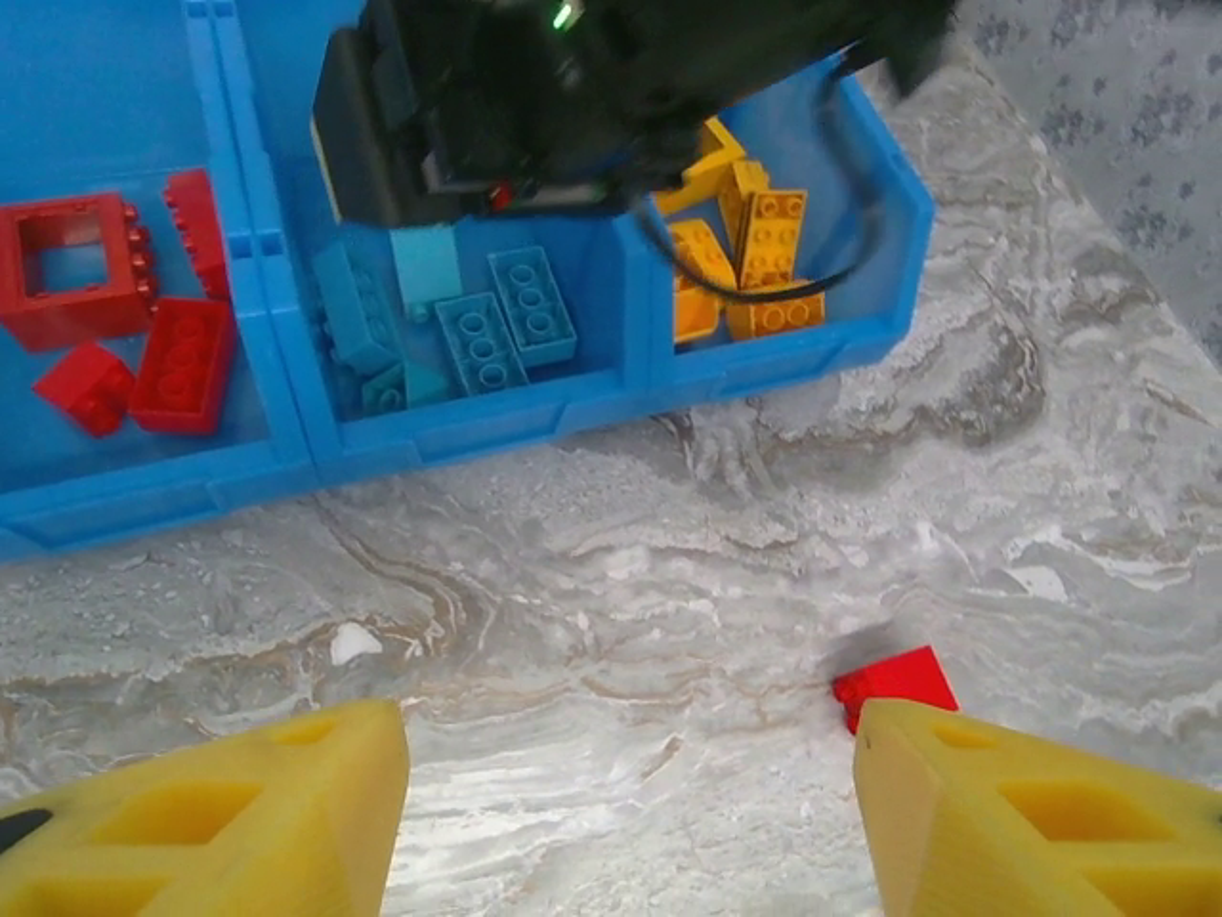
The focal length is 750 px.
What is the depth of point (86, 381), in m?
0.328
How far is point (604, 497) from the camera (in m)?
0.388
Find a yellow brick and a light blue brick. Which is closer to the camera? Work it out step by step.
Yellow brick: pixel (722, 151), depth ≈ 46.1 cm
Light blue brick: pixel (541, 325), depth ≈ 40.0 cm
Depths: 40.0 < 46.1
Answer: light blue brick
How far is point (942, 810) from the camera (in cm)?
6.9
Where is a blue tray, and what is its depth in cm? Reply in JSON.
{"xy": [146, 90], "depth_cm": 36.8}
